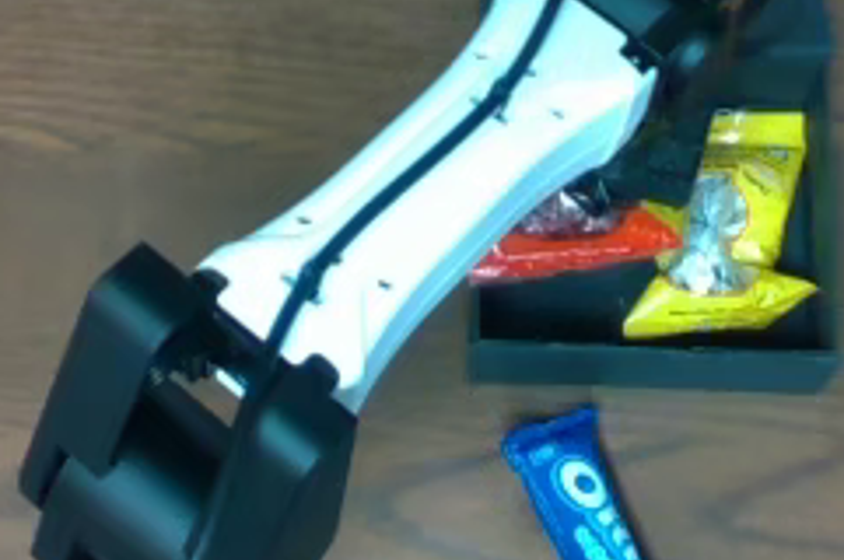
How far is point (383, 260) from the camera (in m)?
0.509
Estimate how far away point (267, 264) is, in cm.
50.1
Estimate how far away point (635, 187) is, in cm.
75.9
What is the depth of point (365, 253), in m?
0.508
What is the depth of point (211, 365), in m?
0.524
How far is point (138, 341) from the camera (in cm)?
48.3
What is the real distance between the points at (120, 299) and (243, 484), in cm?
6.7
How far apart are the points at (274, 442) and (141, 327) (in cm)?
5.5
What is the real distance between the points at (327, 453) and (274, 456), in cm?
1.5
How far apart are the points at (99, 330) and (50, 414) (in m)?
0.044
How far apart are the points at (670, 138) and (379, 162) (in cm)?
26.7
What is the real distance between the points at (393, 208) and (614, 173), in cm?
25.3
